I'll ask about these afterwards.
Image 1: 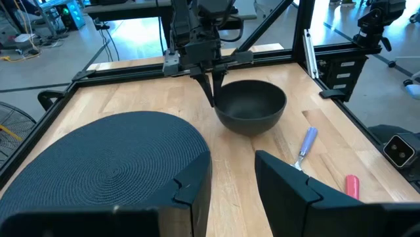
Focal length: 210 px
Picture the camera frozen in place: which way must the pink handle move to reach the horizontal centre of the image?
Left.
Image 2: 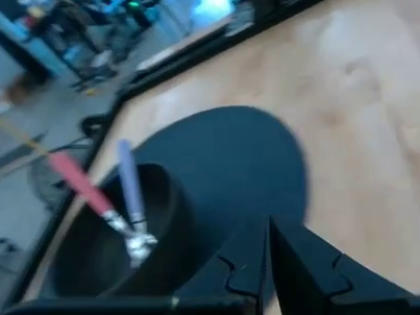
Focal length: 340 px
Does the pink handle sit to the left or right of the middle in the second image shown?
Left.
